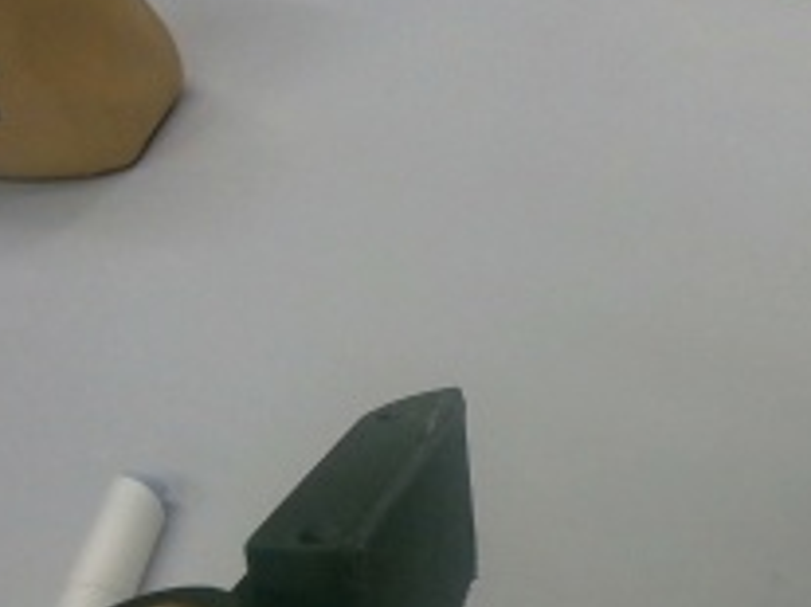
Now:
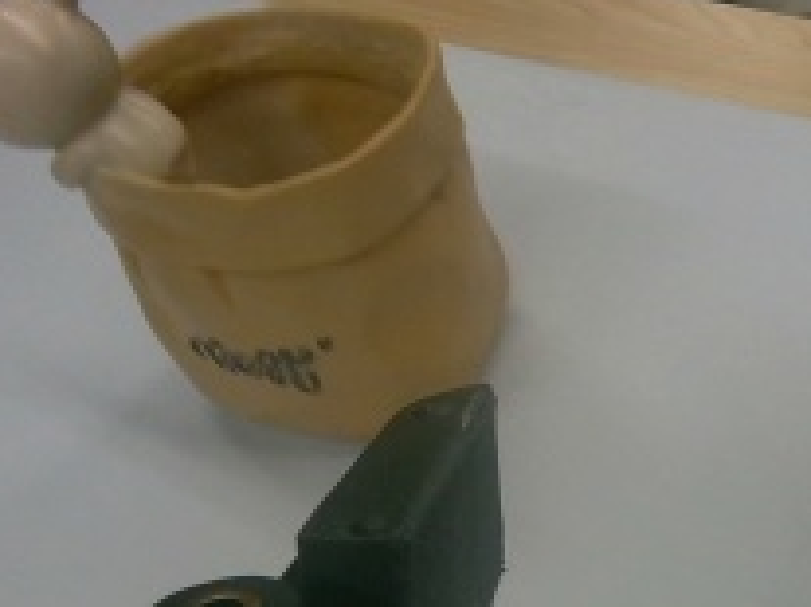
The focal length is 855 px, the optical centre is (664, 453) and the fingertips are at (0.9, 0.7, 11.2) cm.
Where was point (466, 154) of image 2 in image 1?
out of view
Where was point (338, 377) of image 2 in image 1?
[10, 103]
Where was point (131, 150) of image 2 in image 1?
out of view
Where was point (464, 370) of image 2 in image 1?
[139, 118]
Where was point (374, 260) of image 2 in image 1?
out of view
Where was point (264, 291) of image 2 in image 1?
out of view
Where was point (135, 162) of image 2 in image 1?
out of view
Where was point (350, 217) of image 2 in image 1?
out of view
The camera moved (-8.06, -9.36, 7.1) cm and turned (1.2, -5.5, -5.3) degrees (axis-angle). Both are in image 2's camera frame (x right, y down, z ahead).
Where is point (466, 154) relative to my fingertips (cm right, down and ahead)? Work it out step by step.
Same point in image 1: out of view, so can't triangulate
Depth by eye ≈ 19.1 cm
Right of the camera = (x - centre x) × depth / focal length = (466 - 664) × 19.1 / 855 = -4.4 cm
Down from the camera = (y - centre y) × depth / focal length = (154 - 453) × 19.1 / 855 = -6.7 cm
Offset = (right, down, depth) - fingertips = (-4.4, -6.7, 19.1) - (0.9, 0.7, 11.2) = (-5.3, -7.4, 7.9) cm
Between the fingers? no
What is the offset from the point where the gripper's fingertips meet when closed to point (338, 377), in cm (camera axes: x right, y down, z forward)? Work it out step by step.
Same point in image 1: (10, 103)
Lens distortion: small
Corrected for the turn = (10, 103) rotated by (-1.2, 5.5, 5.3) degrees = (167, 94)
Parallax in y = 94 - 377 = -283 px
Pixels from centre = 94 - 453 = -359 px
Depth = (focal length × move down - pixels from centre × move ahead) / parallax = (855 × (-9.36) - (-359) × 7.1) / (-283) = (-8002.8 - (-2548.9)) / (-283) = -5453.9 / (-283) = 19.3 cm
Right of the camera = (x - centre x) × depth / focal length = (338 - 664) × 19.3 / 855 = -7.4 cm
Down from the camera = (y - centre y) × depth / focal length = (377 - 453) × 19.3 / 855 = -1.7 cm
Offset = (right, down, depth) - fingertips = (-7.4, -1.7, 19.3) - (0.9, 0.7, 11.2) = (-8.3, -2.4, 8.1) cm
Between the fingers? no
